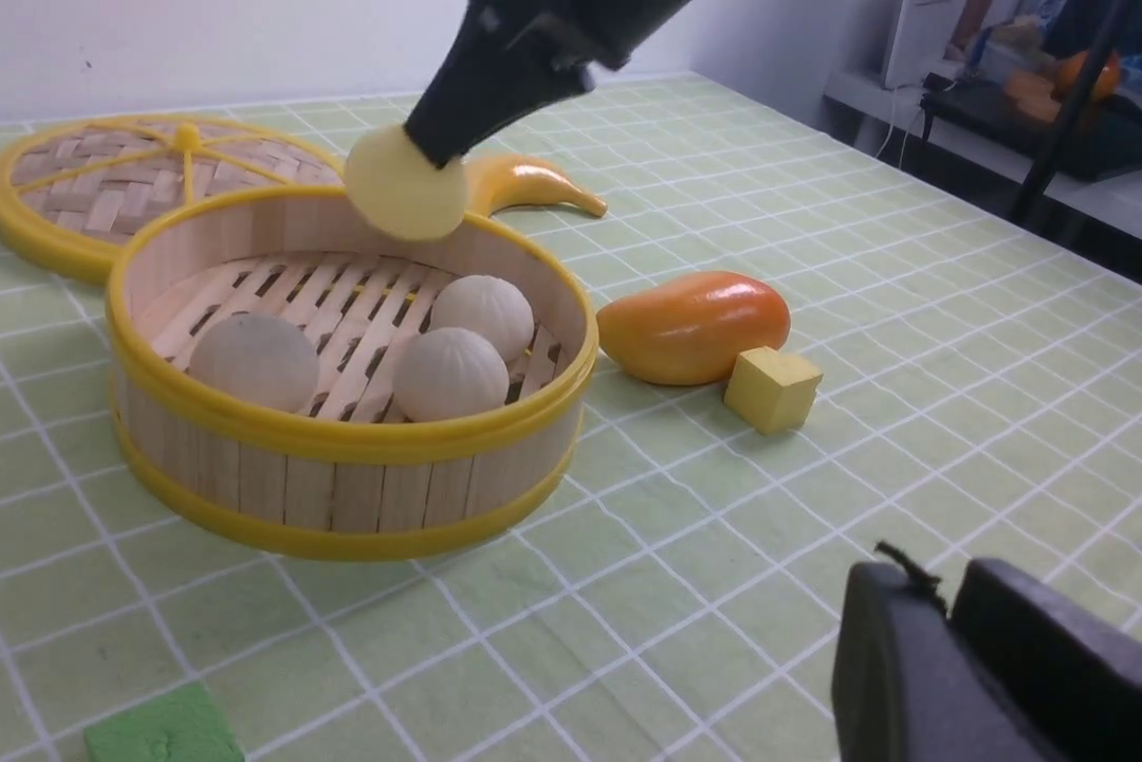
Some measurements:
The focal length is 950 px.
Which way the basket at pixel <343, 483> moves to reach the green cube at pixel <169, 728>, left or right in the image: left.
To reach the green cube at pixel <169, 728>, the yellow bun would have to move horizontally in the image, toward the left.
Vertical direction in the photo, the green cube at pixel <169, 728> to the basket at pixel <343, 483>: up.
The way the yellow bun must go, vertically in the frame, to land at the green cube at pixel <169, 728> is down.
